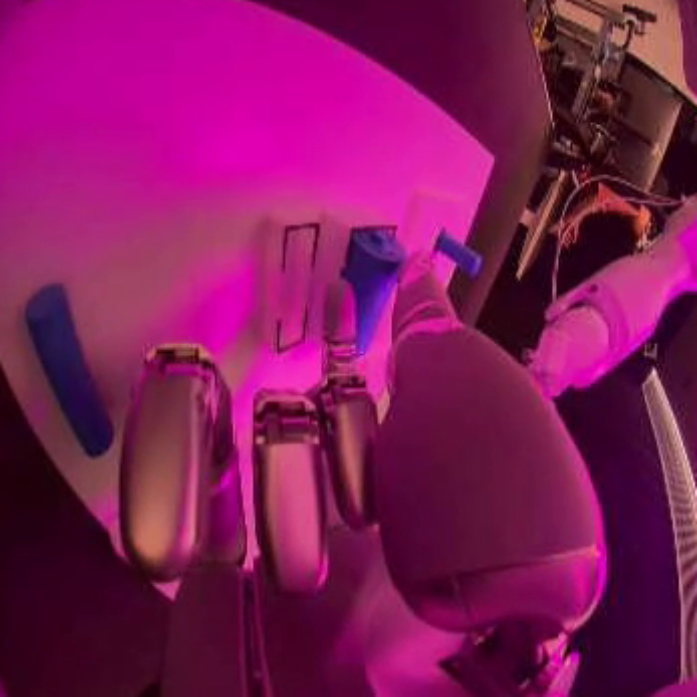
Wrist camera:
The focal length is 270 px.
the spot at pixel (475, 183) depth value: 25 centimetres.
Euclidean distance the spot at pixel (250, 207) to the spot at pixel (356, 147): 6 centimetres.
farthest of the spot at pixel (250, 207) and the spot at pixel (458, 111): The spot at pixel (458, 111).
